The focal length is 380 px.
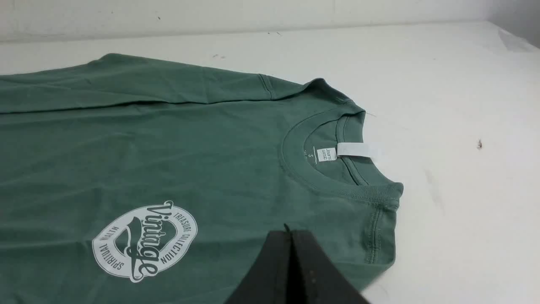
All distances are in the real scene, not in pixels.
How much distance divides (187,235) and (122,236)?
5.4cm

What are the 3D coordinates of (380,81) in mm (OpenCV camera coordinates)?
(154, -116, 574)

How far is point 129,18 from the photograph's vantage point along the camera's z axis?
2.409 feet

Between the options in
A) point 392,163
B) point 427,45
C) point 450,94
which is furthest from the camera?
point 427,45

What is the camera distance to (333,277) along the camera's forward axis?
8.6cm

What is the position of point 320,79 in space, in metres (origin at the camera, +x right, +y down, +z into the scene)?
(0.058, -0.108, 0.520)

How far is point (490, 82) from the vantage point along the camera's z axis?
22.19 inches

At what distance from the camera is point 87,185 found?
37.9 cm

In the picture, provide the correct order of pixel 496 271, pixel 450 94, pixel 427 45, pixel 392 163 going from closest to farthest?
1. pixel 496 271
2. pixel 392 163
3. pixel 450 94
4. pixel 427 45

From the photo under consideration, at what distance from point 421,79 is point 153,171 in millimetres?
411

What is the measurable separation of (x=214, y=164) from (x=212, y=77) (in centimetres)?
18.6

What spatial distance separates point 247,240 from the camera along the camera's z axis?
319 mm

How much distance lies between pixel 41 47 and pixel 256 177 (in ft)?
1.81

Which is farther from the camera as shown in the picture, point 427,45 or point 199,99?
point 427,45

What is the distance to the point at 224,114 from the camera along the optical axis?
0.48 metres

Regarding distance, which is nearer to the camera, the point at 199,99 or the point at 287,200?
the point at 287,200

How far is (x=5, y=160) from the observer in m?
0.41

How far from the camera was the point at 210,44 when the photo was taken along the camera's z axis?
70.1cm

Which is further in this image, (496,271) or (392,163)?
(392,163)

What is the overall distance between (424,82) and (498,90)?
0.10 m

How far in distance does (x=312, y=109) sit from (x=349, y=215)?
0.19 m

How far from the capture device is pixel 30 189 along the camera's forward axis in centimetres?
37.5

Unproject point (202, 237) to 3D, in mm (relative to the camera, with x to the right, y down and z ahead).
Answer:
(-63, 66, 321)
